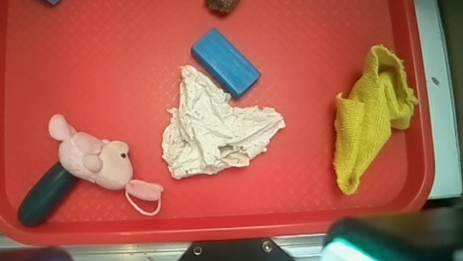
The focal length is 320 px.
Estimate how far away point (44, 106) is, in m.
0.29
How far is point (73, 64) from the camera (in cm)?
29.8
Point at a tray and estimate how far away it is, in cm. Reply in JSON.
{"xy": [321, 1], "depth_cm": 30.7}
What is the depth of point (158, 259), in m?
0.29
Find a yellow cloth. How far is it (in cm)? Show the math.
Position in the image: (372, 113)
Opposite edges: (333, 167), (404, 67)
Size in the image = √((404 − 333)² + (167 − 67)²) = 123 px
Physical size ≈ 10.2 cm
Depth = focal length × physical size / size in the image = 320 × 10.2 / 123 = 26.5 cm
